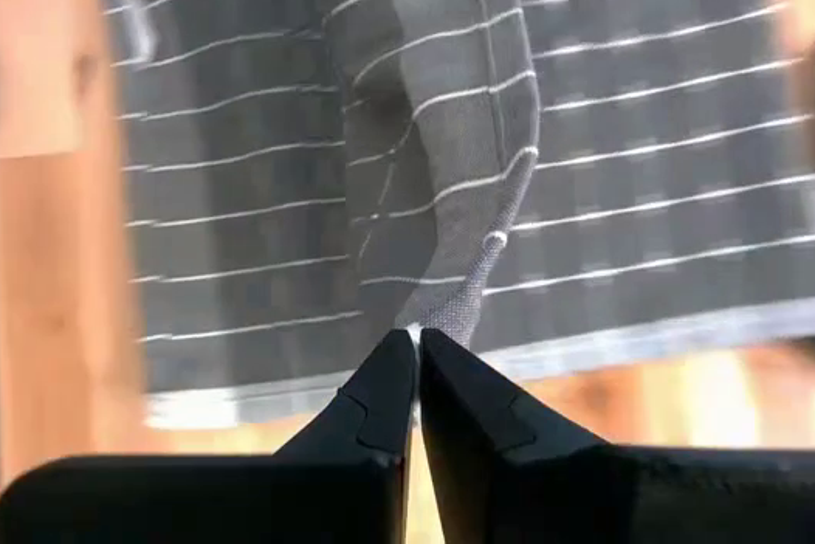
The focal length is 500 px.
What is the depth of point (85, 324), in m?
0.270
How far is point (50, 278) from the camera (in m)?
0.272
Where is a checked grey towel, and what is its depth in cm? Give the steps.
Pixel: (406, 213)
Edges: (132, 209), (801, 134)
Size in pixels = √((801 - 132)² + (209 - 134)²) = 673 px
Actual size ≈ 37.1 cm
Depth = focal length · actual size / size in pixels = 500 · 37.1 / 673 = 27.6 cm
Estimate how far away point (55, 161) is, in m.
0.276
